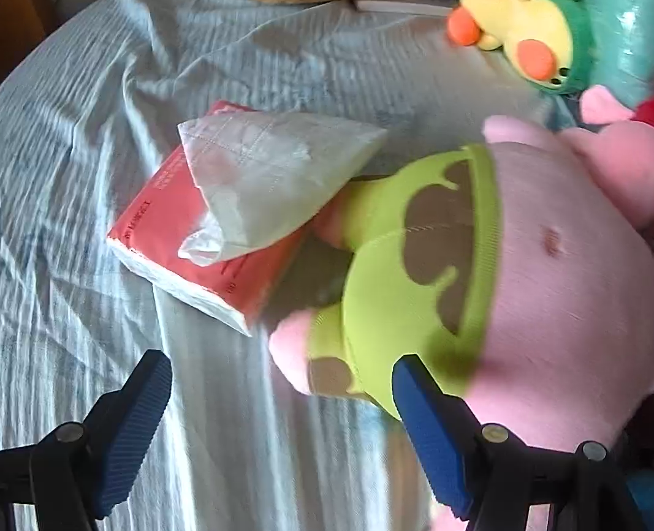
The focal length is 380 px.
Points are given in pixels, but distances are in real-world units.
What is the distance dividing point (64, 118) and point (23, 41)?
283 millimetres

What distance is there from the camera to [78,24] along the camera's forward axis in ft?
1.028

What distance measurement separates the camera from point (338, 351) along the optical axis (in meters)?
0.165

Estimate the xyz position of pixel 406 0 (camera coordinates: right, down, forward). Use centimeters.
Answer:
(10.4, -30.8, 35.8)

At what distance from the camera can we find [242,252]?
162mm

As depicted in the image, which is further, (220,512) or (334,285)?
(334,285)

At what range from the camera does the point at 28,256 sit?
0.659 feet

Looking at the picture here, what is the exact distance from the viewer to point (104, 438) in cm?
6.7

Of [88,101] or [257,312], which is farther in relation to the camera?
[88,101]

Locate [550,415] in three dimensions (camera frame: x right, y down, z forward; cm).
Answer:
(8.0, 5.2, 10.9)

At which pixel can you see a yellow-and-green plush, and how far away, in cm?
(524, 22), 28.1 cm

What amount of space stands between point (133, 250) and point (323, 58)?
24.9 cm

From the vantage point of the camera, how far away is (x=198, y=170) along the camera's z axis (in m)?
0.168

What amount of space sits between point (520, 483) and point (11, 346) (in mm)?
268

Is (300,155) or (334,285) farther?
(334,285)

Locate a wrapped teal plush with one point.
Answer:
(635, 17)

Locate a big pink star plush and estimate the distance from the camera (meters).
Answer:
(561,311), 0.109 meters

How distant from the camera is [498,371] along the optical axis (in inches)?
4.51

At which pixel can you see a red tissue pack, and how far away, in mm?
[193, 243], 157 mm

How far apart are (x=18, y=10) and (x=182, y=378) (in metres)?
0.534

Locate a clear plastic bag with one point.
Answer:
(273, 169)

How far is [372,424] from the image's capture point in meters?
0.191
